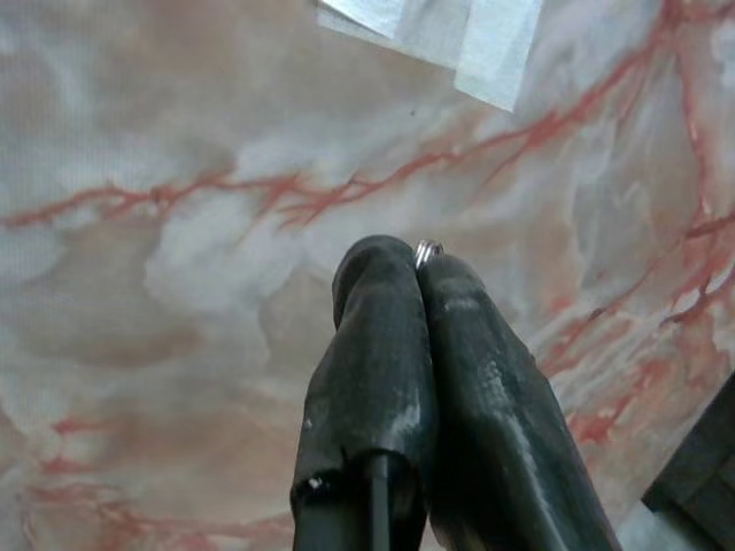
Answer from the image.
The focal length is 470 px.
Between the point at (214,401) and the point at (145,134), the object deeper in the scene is the point at (214,401).
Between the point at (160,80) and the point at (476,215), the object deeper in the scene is the point at (476,215).
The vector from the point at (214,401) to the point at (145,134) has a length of 0.129 m.
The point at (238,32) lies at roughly 0.152 m from the camera.
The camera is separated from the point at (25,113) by 0.139 m.
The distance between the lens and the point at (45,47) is 0.134 m.
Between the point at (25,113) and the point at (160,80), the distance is 0.040 m.
